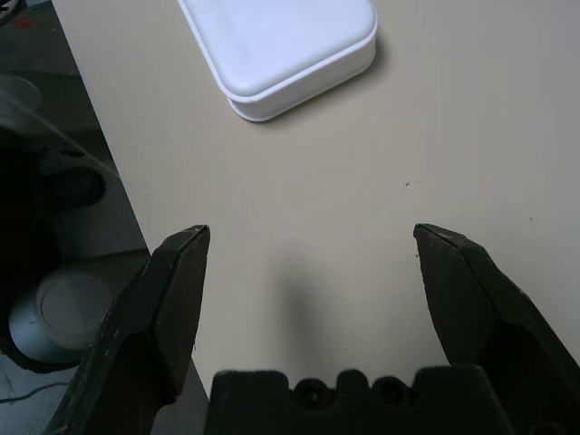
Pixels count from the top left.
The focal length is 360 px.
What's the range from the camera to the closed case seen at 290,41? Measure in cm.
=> 18.9
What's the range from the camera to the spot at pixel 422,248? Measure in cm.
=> 11.7
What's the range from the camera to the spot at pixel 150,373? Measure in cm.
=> 8.0
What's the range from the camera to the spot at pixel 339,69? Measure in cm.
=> 19.0
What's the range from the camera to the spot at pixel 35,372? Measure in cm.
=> 33.8
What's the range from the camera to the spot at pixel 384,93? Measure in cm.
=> 18.9
